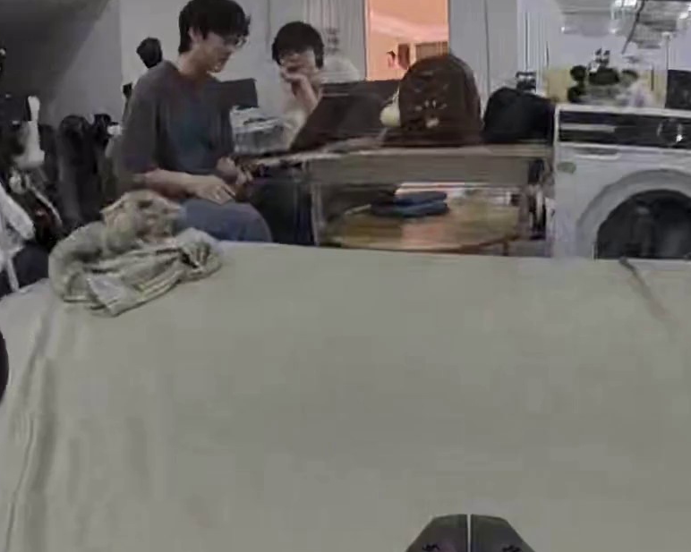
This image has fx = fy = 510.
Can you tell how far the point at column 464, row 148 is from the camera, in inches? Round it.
About 53 inches.
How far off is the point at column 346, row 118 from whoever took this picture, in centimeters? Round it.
About 168 centimeters.
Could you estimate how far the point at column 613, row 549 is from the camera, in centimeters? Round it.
About 28 centimeters.
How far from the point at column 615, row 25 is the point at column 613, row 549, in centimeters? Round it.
About 776 centimeters.
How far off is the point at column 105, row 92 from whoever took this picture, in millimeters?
About 4679 millimeters.
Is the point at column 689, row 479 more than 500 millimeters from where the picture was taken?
Nope.
